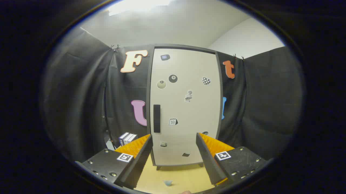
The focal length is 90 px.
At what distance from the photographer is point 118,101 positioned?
0.784 m

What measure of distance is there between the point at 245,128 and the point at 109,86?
66.47 inches

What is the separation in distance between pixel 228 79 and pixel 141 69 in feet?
3.182

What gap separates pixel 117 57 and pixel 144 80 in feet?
1.683

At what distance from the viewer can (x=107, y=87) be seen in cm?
74.7

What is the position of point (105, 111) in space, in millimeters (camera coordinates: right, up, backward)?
(-763, -139, -758)

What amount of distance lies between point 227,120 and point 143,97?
0.937m

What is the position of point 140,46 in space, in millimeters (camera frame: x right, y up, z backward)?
(-399, 723, -776)

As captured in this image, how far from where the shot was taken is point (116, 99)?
0.783m

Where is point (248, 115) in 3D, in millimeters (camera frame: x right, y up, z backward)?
(902, -216, -802)

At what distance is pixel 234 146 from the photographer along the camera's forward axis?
0.853m

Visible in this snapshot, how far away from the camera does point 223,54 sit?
0.855 metres

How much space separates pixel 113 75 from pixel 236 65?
1.491 m

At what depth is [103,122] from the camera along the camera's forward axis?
74.9cm

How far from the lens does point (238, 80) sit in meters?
0.864

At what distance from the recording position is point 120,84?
2.552 feet

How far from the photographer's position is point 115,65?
0.761 m

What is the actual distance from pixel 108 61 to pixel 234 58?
1.590 metres
